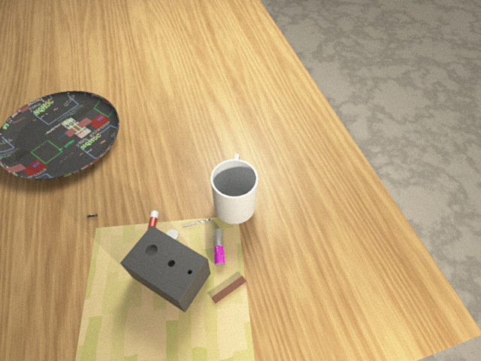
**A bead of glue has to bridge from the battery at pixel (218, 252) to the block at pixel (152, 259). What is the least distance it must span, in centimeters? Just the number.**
1.4

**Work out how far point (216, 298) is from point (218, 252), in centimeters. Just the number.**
7.7

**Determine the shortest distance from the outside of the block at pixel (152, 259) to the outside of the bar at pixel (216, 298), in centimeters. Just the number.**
2.5

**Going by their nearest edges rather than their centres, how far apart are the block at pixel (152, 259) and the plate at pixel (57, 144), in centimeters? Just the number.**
22.7

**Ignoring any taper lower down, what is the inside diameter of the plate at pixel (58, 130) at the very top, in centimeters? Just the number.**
25.8

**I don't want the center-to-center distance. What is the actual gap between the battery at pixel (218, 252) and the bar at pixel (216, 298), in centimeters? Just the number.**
3.3

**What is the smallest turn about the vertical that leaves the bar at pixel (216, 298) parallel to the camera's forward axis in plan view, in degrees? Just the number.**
53

